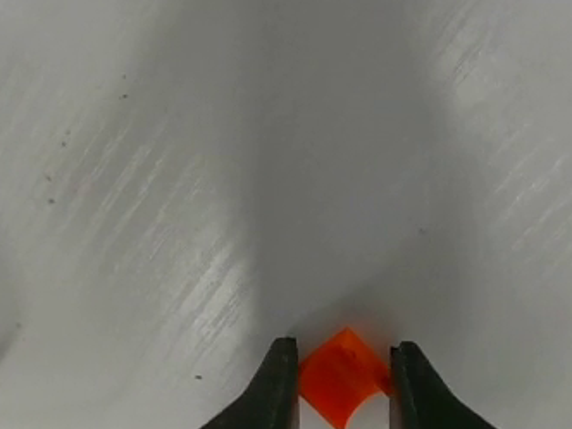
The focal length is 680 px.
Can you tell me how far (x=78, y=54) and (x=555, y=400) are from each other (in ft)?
0.41

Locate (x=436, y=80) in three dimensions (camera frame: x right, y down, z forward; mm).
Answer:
(29, -26, 130)

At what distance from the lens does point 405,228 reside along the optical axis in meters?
0.14

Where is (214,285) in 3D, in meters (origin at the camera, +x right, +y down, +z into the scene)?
(-0.015, 0.015, 0.147)

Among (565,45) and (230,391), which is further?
(230,391)

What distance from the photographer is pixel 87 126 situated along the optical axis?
13.9 cm

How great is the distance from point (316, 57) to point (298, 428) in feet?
0.26

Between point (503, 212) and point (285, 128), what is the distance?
0.05 m

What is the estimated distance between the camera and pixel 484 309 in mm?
143

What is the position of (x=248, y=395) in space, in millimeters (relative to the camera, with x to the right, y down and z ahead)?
(-6, 30, 112)

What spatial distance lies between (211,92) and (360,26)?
0.03m

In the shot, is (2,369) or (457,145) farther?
(2,369)

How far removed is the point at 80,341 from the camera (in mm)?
153

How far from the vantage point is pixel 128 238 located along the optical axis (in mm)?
145

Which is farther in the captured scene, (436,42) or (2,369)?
(2,369)

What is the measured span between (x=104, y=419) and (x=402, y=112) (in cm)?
9.7

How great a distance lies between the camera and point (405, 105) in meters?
0.13

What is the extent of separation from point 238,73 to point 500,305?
0.07m

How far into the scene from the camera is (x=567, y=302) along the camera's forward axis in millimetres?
141

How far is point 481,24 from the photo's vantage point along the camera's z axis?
12.7 cm

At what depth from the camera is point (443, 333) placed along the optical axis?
14.6 centimetres
